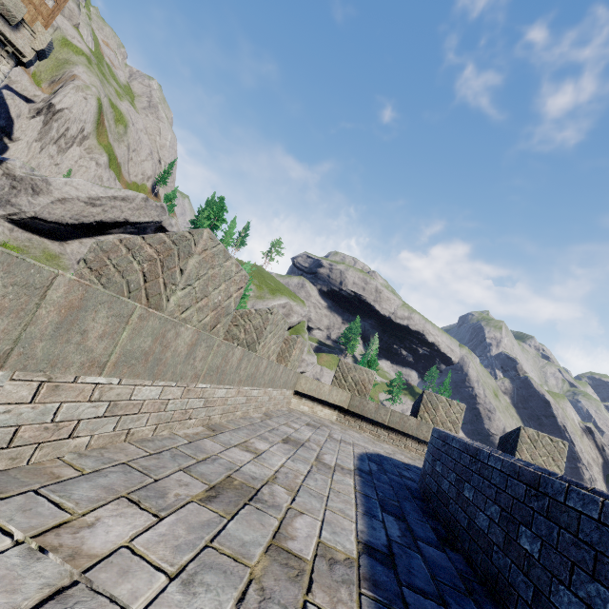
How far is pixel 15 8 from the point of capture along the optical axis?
896 inches

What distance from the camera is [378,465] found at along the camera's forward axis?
5613 millimetres

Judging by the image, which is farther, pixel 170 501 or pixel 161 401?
pixel 161 401

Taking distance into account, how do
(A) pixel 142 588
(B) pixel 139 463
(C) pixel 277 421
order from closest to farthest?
(A) pixel 142 588 → (B) pixel 139 463 → (C) pixel 277 421

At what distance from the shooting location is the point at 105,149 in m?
52.9

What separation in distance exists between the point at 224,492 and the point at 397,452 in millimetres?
7497

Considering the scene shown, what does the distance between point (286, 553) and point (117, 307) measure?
1.87m

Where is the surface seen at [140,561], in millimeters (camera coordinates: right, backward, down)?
(-717, -1330, 1124)

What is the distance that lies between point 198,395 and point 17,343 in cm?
212

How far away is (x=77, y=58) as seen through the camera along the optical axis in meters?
54.5

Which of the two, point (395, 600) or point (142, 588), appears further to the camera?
point (395, 600)

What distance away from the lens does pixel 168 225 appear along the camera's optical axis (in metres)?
41.3

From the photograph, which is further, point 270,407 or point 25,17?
point 25,17

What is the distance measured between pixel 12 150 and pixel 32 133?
400cm

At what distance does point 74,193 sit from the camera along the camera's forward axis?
3278 cm

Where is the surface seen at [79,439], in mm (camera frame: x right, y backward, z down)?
(-1494, -2021, 894)

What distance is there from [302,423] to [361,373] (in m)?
4.31

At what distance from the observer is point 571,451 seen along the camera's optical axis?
253ft

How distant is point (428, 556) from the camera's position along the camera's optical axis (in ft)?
8.40

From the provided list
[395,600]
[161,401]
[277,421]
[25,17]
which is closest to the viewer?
[395,600]

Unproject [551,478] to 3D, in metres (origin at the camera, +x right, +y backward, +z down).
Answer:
(1.68, -2.07, 1.18)

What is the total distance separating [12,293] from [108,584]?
1.28m

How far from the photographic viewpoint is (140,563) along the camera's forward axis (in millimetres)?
1320
